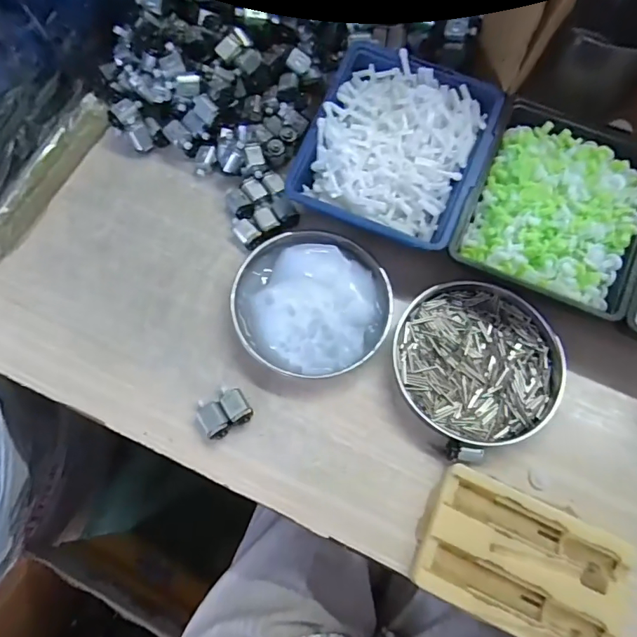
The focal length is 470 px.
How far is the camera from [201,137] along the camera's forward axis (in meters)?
0.447

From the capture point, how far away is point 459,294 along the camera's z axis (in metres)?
0.413

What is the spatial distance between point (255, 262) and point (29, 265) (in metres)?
0.200

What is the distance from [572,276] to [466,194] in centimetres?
10.9

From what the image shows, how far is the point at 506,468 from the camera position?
1.228ft

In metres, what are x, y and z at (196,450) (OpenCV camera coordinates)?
(-0.096, 0.103, 0.368)

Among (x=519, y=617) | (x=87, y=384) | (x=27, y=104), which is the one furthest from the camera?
(x=27, y=104)

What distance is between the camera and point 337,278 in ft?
1.267

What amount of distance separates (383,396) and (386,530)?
0.333 feet

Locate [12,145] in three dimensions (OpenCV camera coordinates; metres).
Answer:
(-0.277, -0.157, 0.426)

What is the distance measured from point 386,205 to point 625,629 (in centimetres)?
35.5

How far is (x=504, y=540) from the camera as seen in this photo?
338 mm

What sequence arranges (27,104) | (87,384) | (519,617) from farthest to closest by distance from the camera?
(27,104), (87,384), (519,617)

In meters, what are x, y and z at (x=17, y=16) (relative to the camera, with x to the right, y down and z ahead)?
(-0.242, -0.243, 0.378)

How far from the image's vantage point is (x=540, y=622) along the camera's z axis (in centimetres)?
32.2

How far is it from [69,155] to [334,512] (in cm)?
41.0

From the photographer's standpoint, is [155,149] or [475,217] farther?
[155,149]

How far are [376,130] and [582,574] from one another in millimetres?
375

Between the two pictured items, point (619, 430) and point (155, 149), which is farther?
point (155, 149)

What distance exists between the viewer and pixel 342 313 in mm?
388

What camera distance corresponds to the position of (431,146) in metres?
0.401

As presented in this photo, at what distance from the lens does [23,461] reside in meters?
0.438
